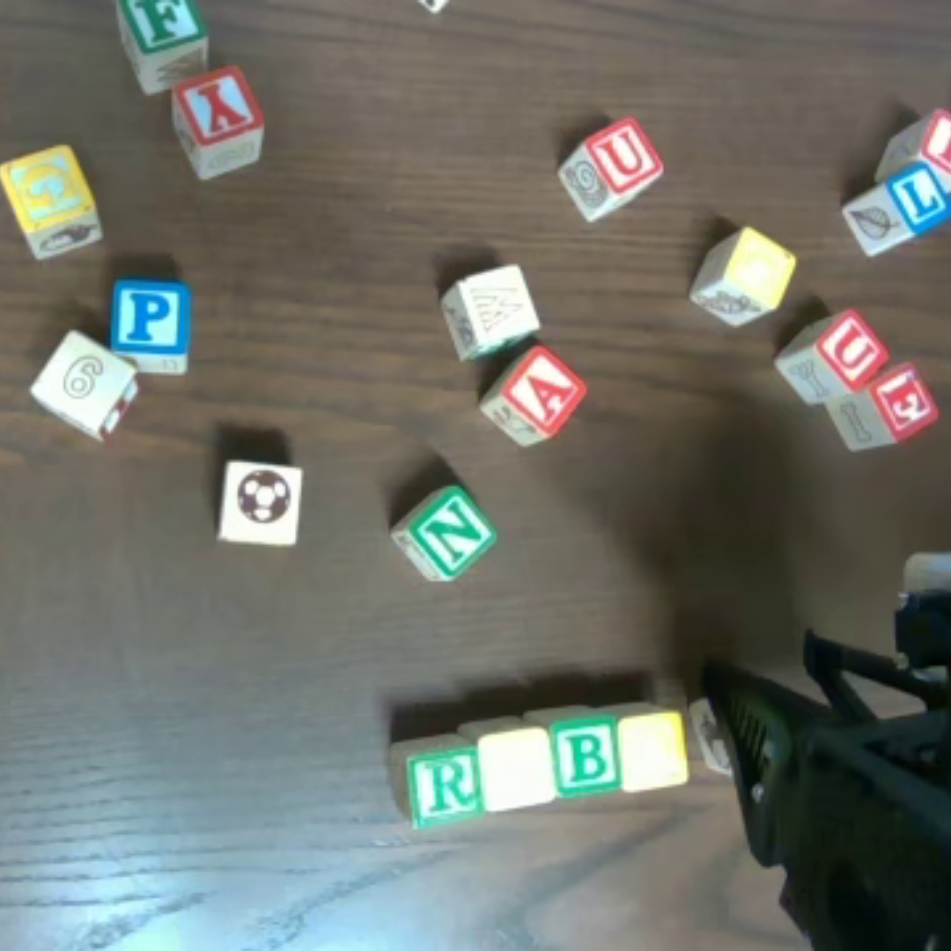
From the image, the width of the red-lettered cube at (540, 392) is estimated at 3.9 cm.
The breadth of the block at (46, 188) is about 2.9 cm.
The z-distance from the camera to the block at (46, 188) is 33.9 cm.
